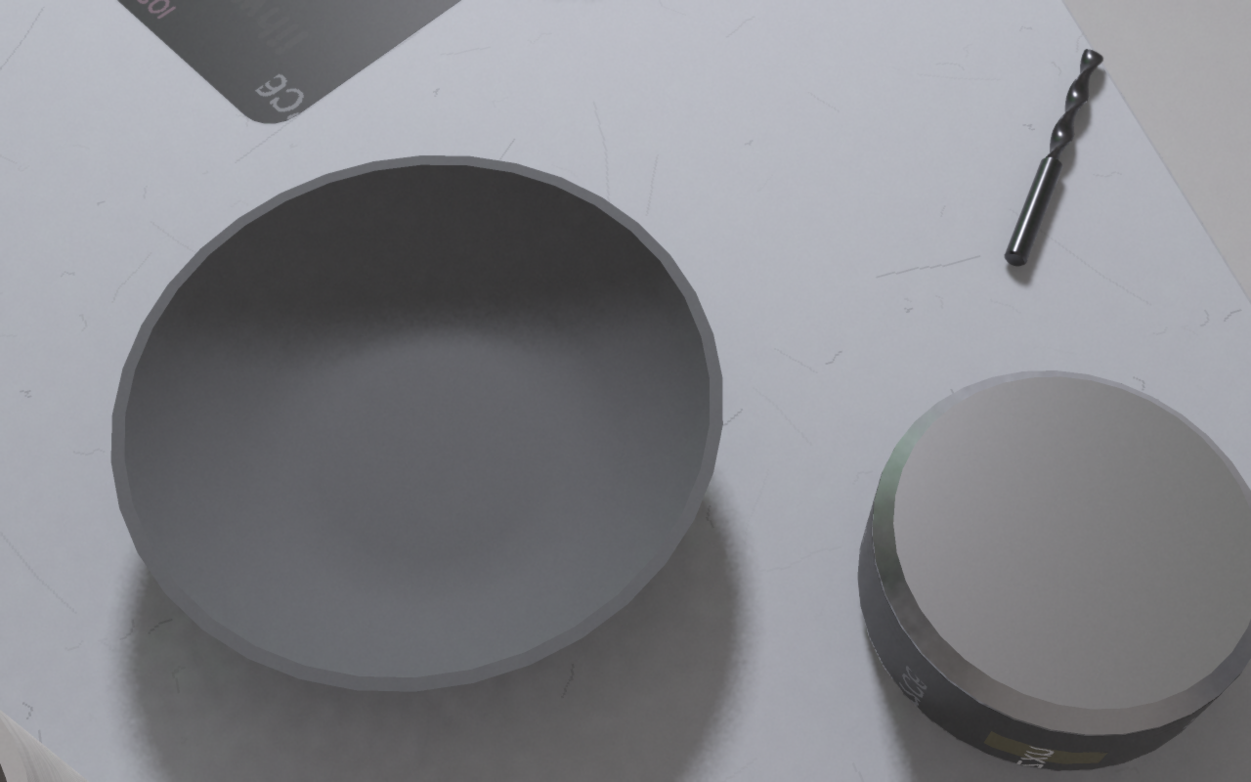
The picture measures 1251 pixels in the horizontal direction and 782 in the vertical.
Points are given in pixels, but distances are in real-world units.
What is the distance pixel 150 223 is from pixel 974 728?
0.822ft

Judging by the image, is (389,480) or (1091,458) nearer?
(1091,458)

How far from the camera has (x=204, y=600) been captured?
12.63 inches

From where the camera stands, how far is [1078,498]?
32.1 cm

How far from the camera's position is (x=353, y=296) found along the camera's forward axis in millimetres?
381

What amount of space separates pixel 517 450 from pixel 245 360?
0.071 meters

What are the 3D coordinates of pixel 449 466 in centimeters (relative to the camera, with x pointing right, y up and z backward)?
(-4.3, -1.8, -36.2)

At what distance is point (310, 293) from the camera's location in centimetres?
37.7

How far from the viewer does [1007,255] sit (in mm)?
390

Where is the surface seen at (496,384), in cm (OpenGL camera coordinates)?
(-3.2, 0.2, -37.4)

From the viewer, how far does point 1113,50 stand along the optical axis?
4.196ft

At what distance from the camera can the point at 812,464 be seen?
366 mm

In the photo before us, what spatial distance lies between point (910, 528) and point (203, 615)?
0.495 feet

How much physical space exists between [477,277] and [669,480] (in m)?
0.080

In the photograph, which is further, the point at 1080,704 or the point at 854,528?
the point at 854,528

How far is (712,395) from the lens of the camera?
1.113 ft

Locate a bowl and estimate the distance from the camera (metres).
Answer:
(416, 423), 0.368 metres

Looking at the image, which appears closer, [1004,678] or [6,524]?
[1004,678]
